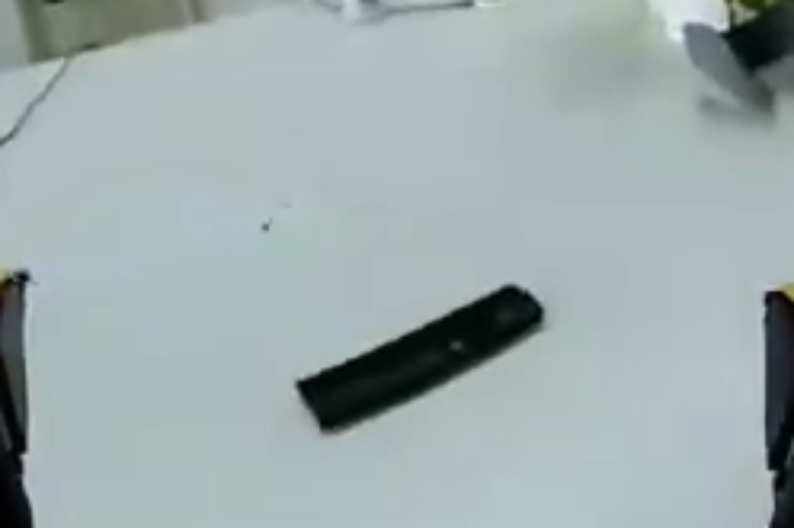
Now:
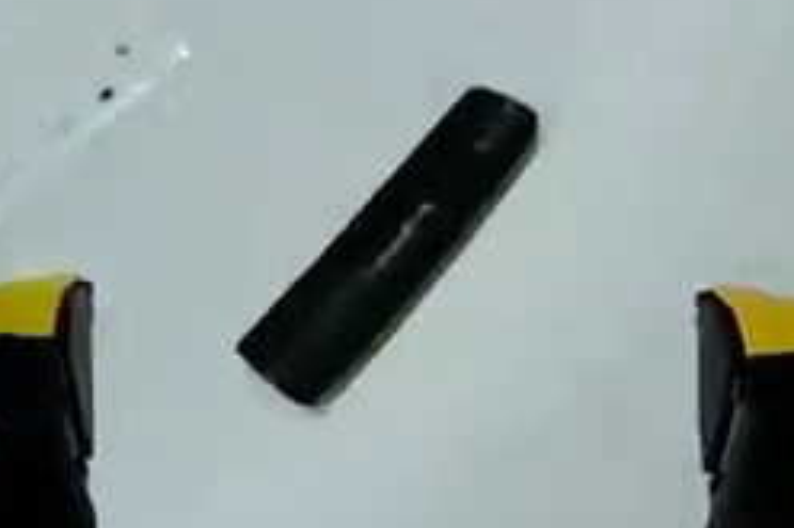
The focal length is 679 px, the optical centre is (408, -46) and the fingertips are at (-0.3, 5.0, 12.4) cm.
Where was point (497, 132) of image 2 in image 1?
[515, 313]
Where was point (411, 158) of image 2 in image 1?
[452, 314]
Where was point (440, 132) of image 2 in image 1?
[477, 305]
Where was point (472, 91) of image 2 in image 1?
[507, 287]
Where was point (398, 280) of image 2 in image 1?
[416, 378]
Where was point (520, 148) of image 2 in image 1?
[527, 326]
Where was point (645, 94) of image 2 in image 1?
[628, 314]
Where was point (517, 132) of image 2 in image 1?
[528, 316]
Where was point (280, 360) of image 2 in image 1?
[322, 399]
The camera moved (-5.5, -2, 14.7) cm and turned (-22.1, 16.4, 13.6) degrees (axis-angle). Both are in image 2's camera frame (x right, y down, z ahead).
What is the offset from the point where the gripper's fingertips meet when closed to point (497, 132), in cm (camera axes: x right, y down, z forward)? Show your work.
Match in image 1: (515, 313)
Lens distortion: too large to triangulate
Estimated depth ≈ 27.0 cm
Right of the camera ≈ 3.7 cm
Down from the camera ≈ 7.3 cm
Offset = (right, down, depth) − fingertips = (3.7, 7.3, 27.0) − (-0.3, 5.0, 12.4) = (4.0, 2.3, 14.6) cm
Would the fingertips close on that exact spot? no
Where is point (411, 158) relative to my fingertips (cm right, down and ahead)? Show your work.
Match in image 1: (452, 314)
Lens distortion: too large to triangulate
Estimated depth ≈ 26.9 cm
Right of the camera ≈ 0.1 cm
Down from the camera ≈ 8.3 cm
Offset = (right, down, depth) − fingertips = (0.1, 8.3, 26.9) − (-0.3, 5.0, 12.4) = (0.4, 3.3, 14.5) cm
Would the fingertips close on that exact spot? no
